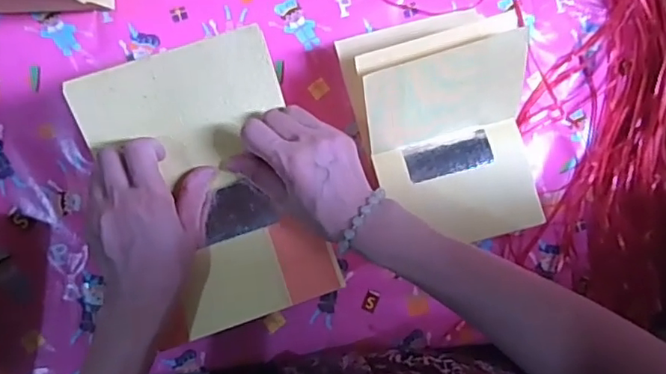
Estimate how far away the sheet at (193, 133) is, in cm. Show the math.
Edges: (156, 53), (247, 322)
Actual size ≈ 22.9 cm
Size in pixels = √((247 - 156)² + (322 - 53)²) = 284 px
Focal length ≈ 560 px
Depth = focal length · actual size / size in pixels = 560 · 22.9 / 284 = 45.2 cm
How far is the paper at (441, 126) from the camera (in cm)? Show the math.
Edges: (426, 19), (482, 240)
Actual size ≈ 22.6 cm
Size in pixels = √((482 - 426)² + (240 - 19)²) = 228 px
Depth = focal length · actual size / size in pixels = 560 · 22.6 / 228 = 55.5 cm
